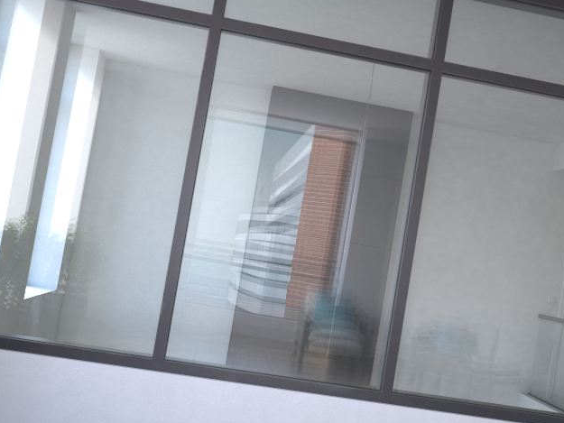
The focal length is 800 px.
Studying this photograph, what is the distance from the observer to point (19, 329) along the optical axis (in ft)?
13.8

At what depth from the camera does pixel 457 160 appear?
442 centimetres

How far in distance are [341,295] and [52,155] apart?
1692mm

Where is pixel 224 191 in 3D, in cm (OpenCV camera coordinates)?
(-31, -11, 431)

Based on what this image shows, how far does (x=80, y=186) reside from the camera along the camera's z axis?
14.0 ft

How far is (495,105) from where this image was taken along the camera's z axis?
14.6 feet

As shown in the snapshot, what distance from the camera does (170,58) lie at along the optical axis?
4324mm

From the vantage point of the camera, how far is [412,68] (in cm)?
442

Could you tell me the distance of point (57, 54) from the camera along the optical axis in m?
4.28

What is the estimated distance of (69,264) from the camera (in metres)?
4.23

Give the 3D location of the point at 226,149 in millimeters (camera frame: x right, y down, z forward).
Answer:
(-293, -334, 4325)

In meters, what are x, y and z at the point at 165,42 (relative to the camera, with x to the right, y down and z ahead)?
(-0.62, -0.90, 4.33)

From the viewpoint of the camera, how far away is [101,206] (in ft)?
14.0

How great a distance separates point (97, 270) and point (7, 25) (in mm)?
1352

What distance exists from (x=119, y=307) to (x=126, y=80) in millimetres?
1195

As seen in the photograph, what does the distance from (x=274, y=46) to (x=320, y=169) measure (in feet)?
2.33

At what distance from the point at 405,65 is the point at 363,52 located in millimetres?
249

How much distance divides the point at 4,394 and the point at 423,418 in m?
2.18
